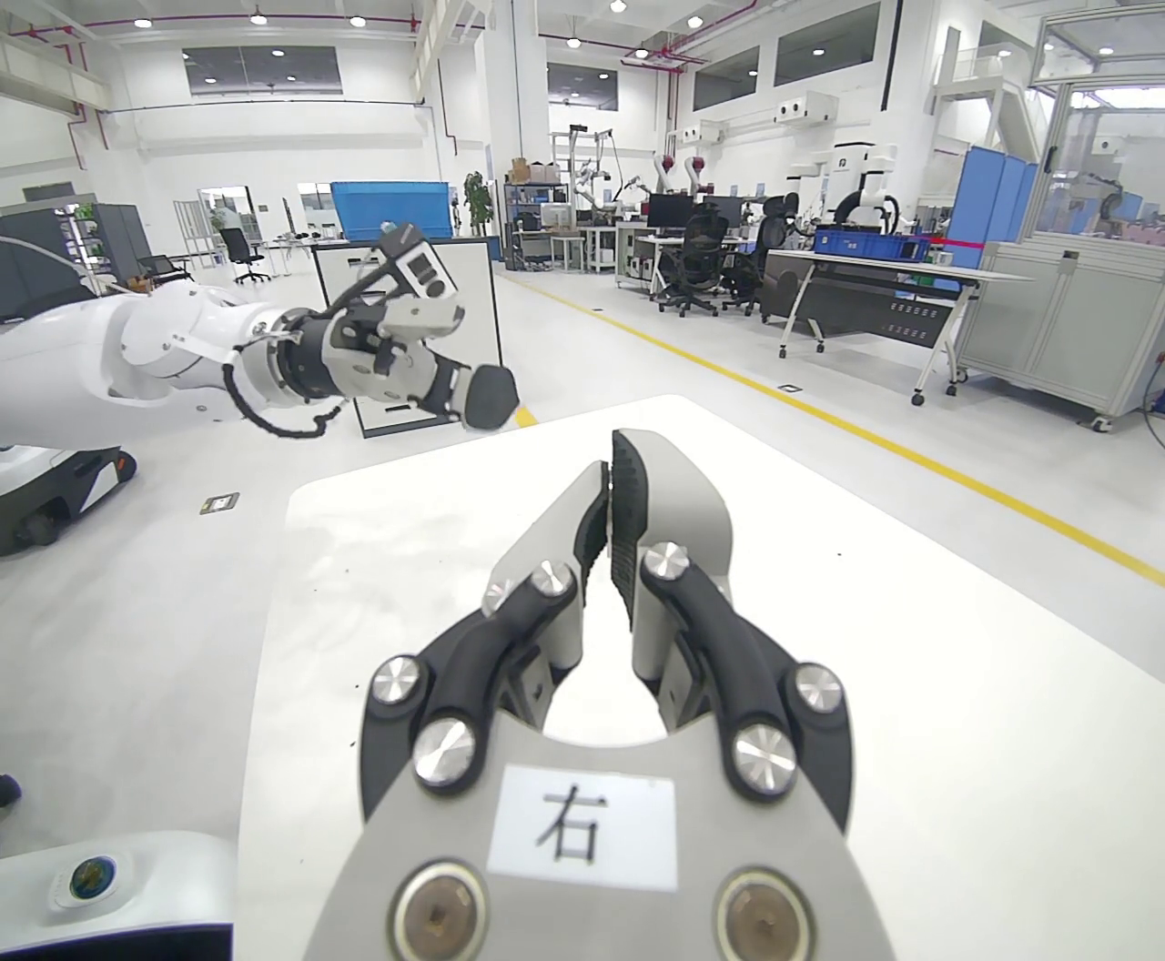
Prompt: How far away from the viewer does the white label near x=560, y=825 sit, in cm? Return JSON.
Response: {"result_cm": 4.9}

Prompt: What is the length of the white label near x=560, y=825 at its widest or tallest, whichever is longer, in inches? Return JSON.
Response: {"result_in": 0.8}

